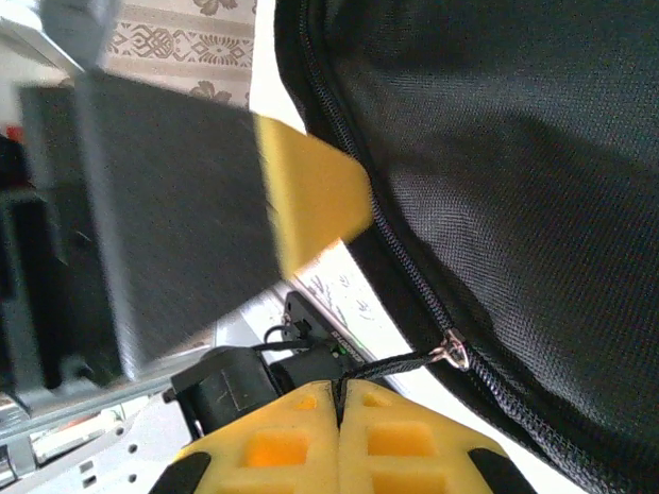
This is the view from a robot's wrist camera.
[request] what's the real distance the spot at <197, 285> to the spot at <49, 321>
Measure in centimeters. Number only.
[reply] 3.3
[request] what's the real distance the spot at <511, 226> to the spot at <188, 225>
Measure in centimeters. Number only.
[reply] 11.7
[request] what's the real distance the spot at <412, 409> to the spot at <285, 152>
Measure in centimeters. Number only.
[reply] 5.6
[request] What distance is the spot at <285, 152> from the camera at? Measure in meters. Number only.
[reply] 0.086
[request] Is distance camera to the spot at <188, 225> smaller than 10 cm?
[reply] Yes.
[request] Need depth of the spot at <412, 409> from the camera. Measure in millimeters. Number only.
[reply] 75
